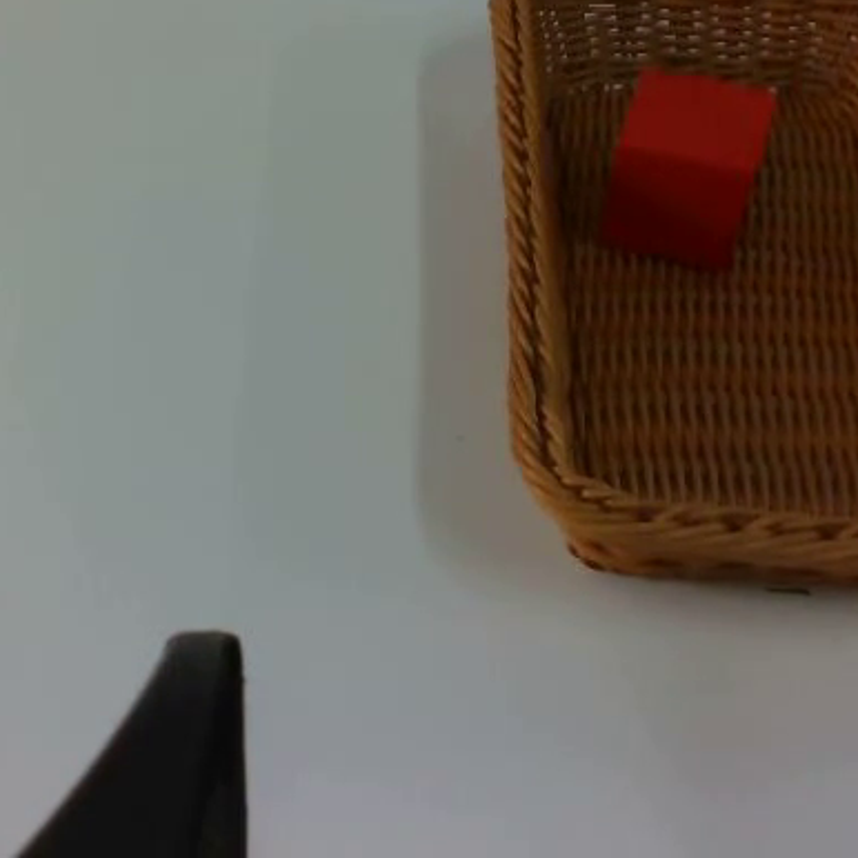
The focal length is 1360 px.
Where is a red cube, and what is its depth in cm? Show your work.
Position in the image: (696, 130)
Edges: (665, 257), (707, 75)
Apparent span = √((707 − 665)² + (257 − 75)²) = 187 px
Actual span ≈ 6.9 cm
Distance = focal length × actual span / apparent span = 1360 × 6.9 / 187 = 50.2 cm
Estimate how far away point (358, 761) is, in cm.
40.9
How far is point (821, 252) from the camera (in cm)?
53.0
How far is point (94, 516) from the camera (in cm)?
46.2
